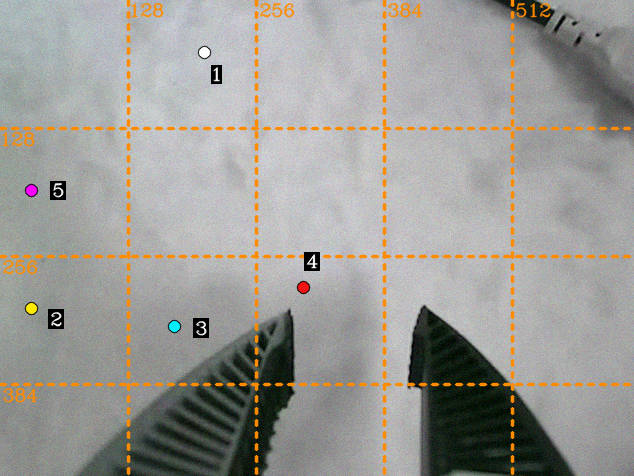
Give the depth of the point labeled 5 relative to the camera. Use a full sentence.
The z-distance from the camera to the point labeled 5 is 13.5 cm.
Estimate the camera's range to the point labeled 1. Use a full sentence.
The picture puts the point labeled 1 at a depth of 13.7 cm.
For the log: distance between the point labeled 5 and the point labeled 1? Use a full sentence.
As the crow flies, the point labeled 5 to the point labeled 1 is 5.7 cm.
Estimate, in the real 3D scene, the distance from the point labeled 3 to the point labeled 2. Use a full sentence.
The actual distance between the point labeled 3 and the point labeled 2 is close to 3.6 cm.
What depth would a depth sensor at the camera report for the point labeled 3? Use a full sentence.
In camera coordinates, the point labeled 3 has a depth of 12.9 cm.
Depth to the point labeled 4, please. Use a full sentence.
From where the picture was taken, the point labeled 4 is about 13.0 cm away.
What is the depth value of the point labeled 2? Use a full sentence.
As far as I can tell, the point labeled 2 is 13.0 cm from the camera.
